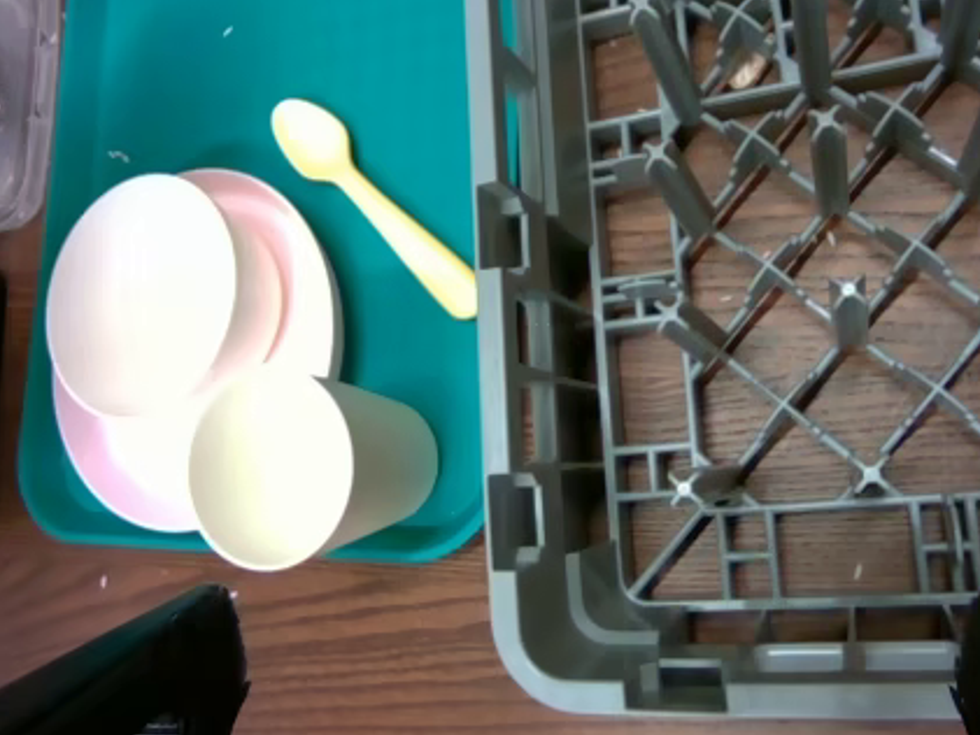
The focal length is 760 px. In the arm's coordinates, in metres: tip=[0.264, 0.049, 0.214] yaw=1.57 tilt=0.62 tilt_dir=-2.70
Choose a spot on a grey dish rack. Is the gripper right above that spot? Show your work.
Grey dish rack: pixel (608, 645)
Where the gripper would land: (761, 506)
Offset right in the picture ≈ -0.046 m
Offset up in the picture ≈ -0.044 m
Picture right, in the arm's axes = (cos(yaw), sin(yaw)) = (cos(1.57), sin(1.57)) = (0.001, 1.000)
Picture up, in the arm's axes = (-sin(yaw), cos(yaw)) = (-1.000, 0.001)
Move = offset right · picture right + offset up · picture up = -0.046 · (0.001, 1.000) + (-0.044) · (-1.000, 0.001) = (0.044, -0.046) m
Goal = tip + move = (0.264, 0.049) + (0.044, -0.046) = (0.308, 0.003) m
Length of the move = √(0.044² + (-0.046)²) = 0.064 m
Lined up (within 0.02 m)? 0.064 ≥ 0.02, so no
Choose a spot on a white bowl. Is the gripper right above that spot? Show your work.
White bowl: pixel (164, 296)
Where the gripper would land: (761, 506)
Offset right in the picture ≈ -0.269 m
Offset up in the picture ≈ 0.091 m
Picture right, in the arm's axes = (cos(yaw), sin(yaw)) = (cos(1.57), sin(1.57)) = (0.001, 1.000)
Picture up, in the arm's axes = (-sin(yaw), cos(yaw)) = (-1.000, 0.001)
Move = offset right · picture right + offset up · picture up = -0.269 · (0.001, 1.000) + 0.091 · (-1.000, 0.001) = (-0.091, -0.269) m
Goal = tip + move = (0.264, 0.049) + (-0.091, -0.269) = (0.173, -0.220) m
Length of the move = √((-0.091)² + (-0.269)²) = 0.284 m
Lined up (within 0.02 m)? 0.284 ≥ 0.02, so no
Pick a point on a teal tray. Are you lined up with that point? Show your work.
Teal tray: pixel (338, 5)
Where the gripper would land: (761, 506)
Offset right in the picture ≈ -0.220 m
Offset up in the picture ≈ 0.257 m
Picture right, in the arm's axes = (cos(yaw), sin(yaw)) = (cos(1.57), sin(1.57)) = (0.001, 1.000)
Picture up, in the arm's axes = (-sin(yaw), cos(yaw)) = (-1.000, 0.001)
Move = offset right · picture right + offset up · picture up = -0.220 · (0.001, 1.000) + 0.257 · (-1.000, 0.001) = (-0.257, -0.220) m
Goal = tip + move = (0.264, 0.049) + (-0.257, -0.220) = (0.007, -0.171) m
Length of the move = √((-0.257)² + (-0.220)²) = 0.338 m
Lined up (within 0.02 m)? 0.338 ≥ 0.02, so no
